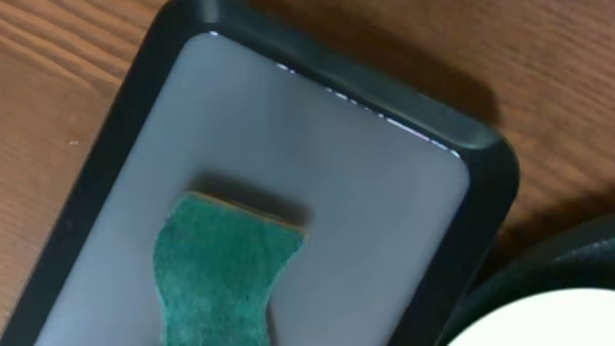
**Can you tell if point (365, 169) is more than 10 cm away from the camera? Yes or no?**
Yes.

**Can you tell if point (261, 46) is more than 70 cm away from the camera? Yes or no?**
No.

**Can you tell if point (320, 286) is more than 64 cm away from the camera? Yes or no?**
No.

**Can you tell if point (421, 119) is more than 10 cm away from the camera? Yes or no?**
Yes.

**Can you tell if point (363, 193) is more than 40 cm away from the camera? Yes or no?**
No.

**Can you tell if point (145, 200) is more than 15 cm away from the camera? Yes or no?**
Yes.

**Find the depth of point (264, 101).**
Depth: 30.7 cm.

